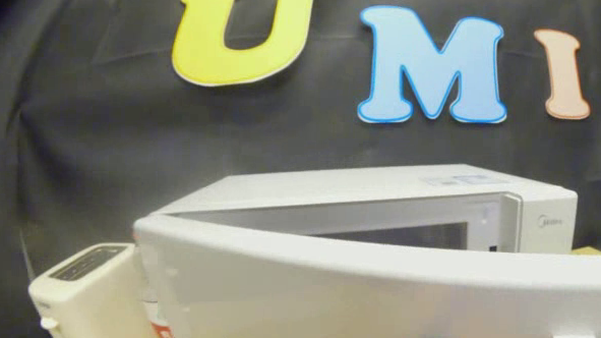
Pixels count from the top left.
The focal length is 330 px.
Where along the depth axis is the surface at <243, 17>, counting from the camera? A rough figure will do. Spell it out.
sixty-six centimetres
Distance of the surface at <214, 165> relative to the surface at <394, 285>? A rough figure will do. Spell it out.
fifty-eight centimetres
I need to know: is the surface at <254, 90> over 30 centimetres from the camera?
yes
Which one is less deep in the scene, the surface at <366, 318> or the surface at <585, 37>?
the surface at <366, 318>
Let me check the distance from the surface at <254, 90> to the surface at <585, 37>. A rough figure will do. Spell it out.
ninety-seven centimetres
